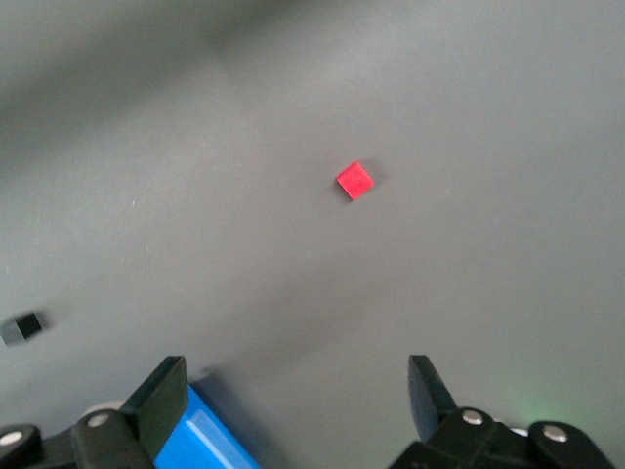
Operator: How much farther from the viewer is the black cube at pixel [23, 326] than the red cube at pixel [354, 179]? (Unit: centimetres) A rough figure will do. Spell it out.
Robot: Eight centimetres
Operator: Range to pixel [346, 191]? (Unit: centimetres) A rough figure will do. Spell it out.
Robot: Fifty-four centimetres
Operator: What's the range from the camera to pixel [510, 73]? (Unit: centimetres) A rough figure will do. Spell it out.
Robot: Fifty centimetres
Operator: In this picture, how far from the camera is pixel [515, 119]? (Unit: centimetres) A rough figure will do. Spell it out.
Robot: Fifty-one centimetres
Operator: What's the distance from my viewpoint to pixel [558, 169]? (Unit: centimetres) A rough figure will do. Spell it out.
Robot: Fifty-three centimetres
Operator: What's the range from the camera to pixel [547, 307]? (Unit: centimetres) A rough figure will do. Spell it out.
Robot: Fifty-eight centimetres
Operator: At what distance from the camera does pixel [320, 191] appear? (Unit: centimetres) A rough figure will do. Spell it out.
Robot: Fifty-four centimetres
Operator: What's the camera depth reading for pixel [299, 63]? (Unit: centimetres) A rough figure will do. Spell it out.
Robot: Fifty centimetres
